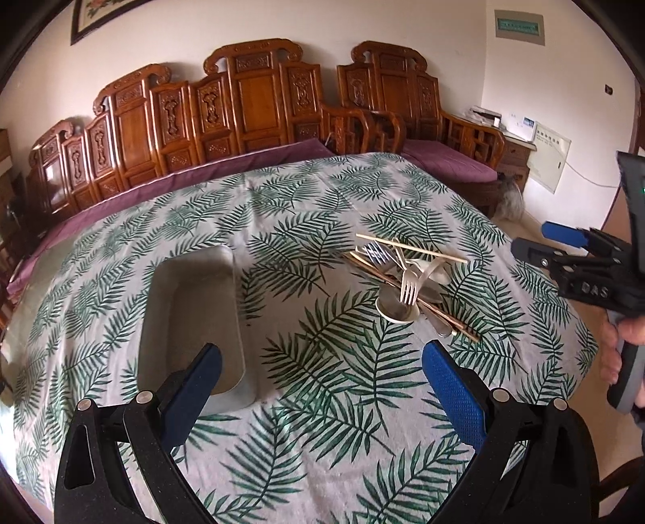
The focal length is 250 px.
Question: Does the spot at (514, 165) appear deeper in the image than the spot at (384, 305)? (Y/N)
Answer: Y.

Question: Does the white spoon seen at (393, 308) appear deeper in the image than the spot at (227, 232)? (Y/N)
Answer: N.

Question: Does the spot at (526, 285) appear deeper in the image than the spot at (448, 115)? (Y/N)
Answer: N.

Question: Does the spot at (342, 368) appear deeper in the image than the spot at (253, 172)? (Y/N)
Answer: N.

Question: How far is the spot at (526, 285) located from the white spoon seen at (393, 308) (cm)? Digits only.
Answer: 27.0

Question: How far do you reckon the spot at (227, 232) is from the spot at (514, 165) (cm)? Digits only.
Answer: 171.9

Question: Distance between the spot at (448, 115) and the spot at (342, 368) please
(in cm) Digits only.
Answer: 162.7

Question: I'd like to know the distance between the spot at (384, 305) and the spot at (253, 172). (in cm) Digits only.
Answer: 54.3

